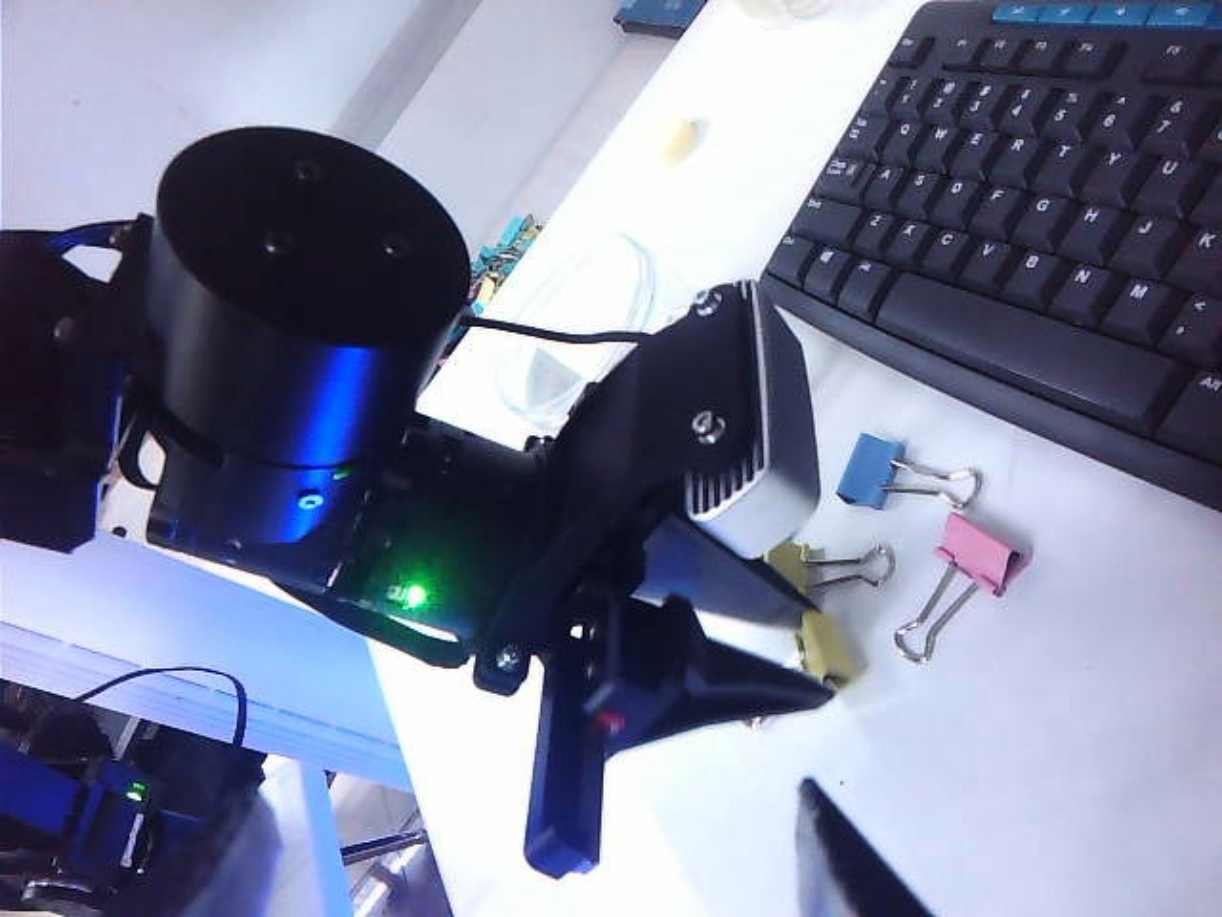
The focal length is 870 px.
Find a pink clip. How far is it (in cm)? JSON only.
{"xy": [969, 553], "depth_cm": 27.9}
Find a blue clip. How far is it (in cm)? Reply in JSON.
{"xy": [875, 459], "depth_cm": 32.0}
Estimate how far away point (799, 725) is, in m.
0.301
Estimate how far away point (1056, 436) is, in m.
0.275
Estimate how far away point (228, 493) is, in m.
0.195
